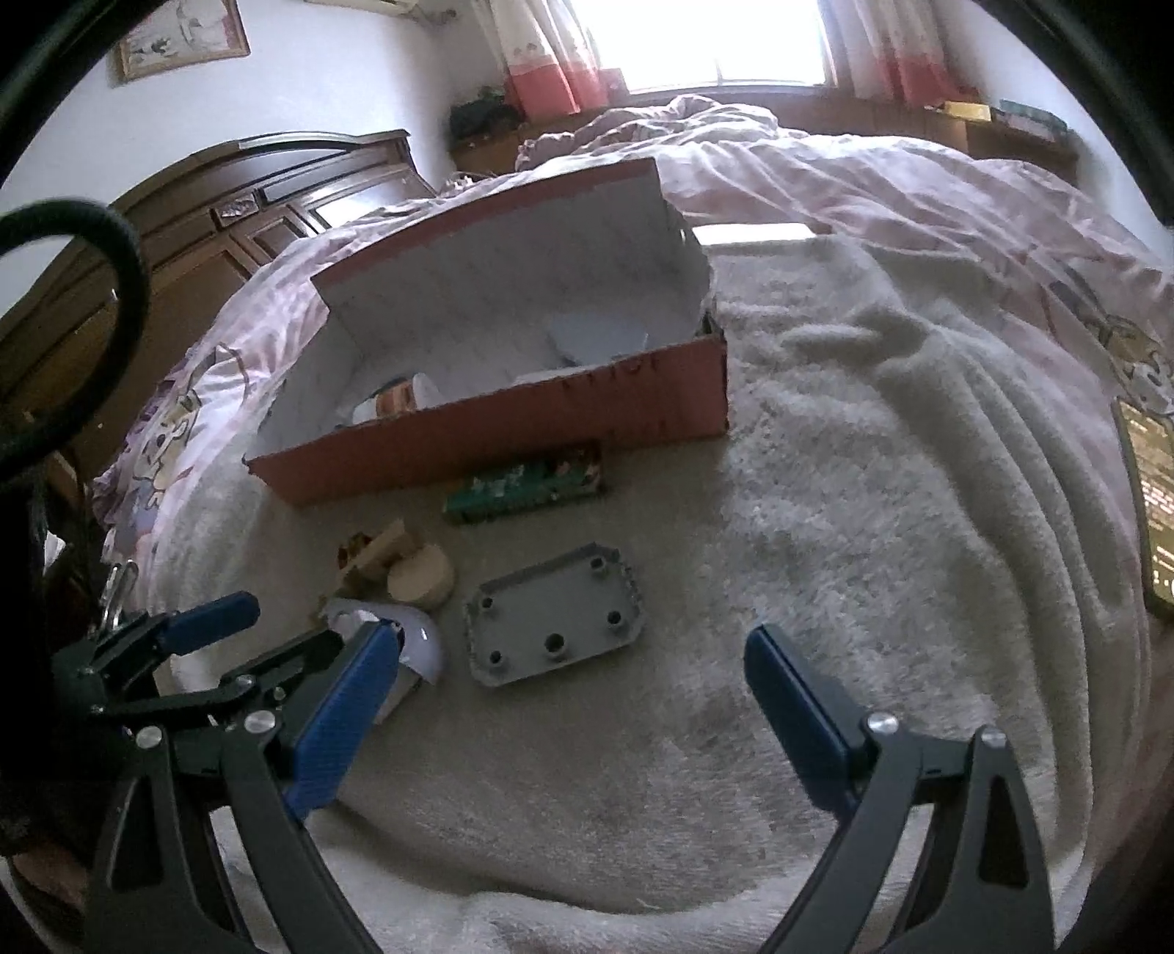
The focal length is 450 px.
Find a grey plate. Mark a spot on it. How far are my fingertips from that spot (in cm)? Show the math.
Where the fingertips would meet: at (571, 625), depth ≈ 12.9 cm
Grey plate: at (572, 607), depth ≈ 16.3 cm
Ahead = object depth - fingertip depth = 16.3 - 12.9 = 3.4 cm
Right of the fingertips ≈ 0.1 cm
Down from the fingertips ≈ 0.3 cm
Total distance = √(ahead² + right² + down²) = √(3.4² + 0.1² + 0.3²) = 3.4 cm
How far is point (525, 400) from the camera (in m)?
0.177
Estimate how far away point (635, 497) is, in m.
0.186
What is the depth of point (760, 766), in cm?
11.3
